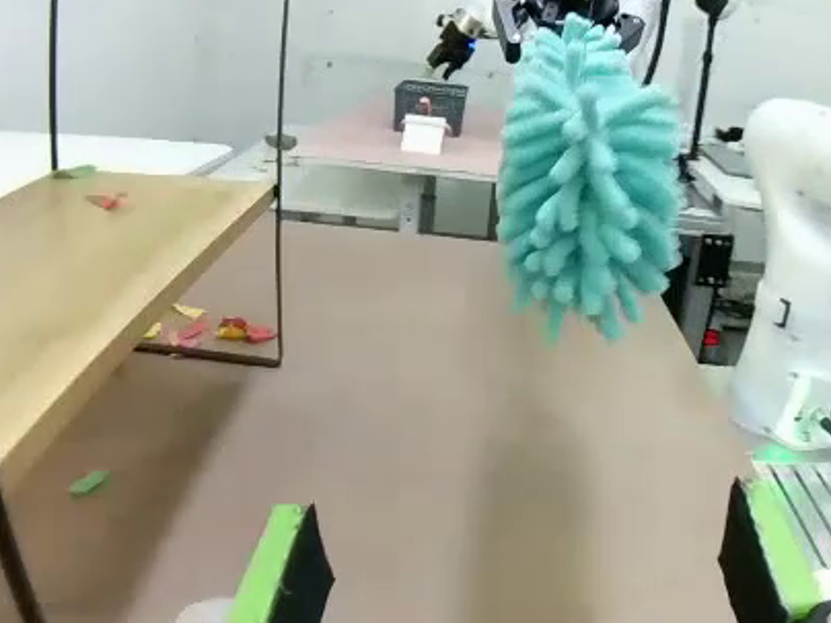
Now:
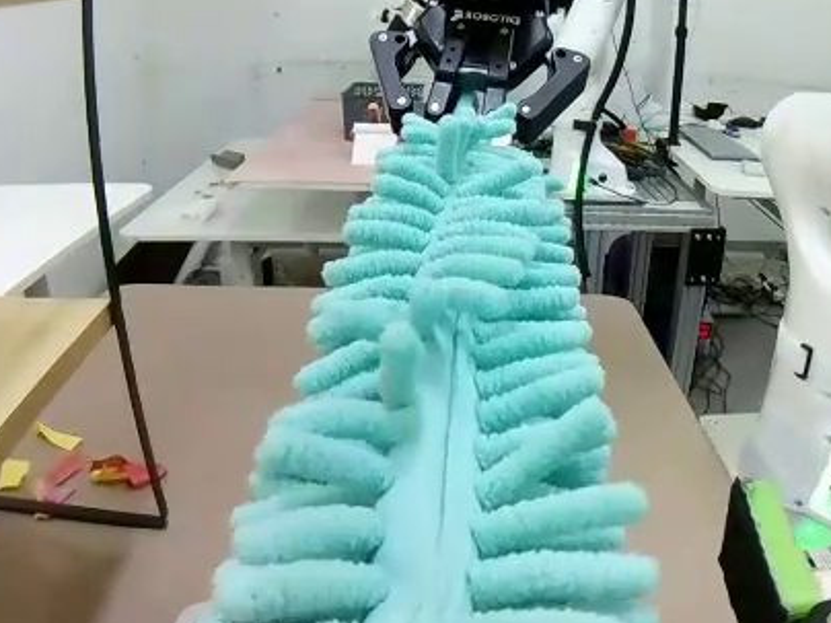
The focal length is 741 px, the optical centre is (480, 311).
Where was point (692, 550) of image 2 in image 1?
[674, 415]
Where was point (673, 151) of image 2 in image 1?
[692, 166]
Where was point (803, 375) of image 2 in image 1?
[780, 324]
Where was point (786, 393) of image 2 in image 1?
[762, 339]
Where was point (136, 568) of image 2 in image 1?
[255, 392]
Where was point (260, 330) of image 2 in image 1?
[341, 254]
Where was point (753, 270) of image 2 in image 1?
hidden
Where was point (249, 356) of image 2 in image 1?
[334, 271]
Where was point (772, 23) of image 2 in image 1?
[797, 57]
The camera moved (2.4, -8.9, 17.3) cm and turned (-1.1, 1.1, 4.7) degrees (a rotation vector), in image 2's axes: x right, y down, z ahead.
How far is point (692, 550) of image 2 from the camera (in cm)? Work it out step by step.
Match in image 1: (674, 415)
Lens distortion: too large to triangulate
Depth by eye ≈ 44.5 cm
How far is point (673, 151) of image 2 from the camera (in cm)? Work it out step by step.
Match in image 1: (692, 166)
Lens distortion: too large to triangulate
Depth by eye ≈ 198.7 cm
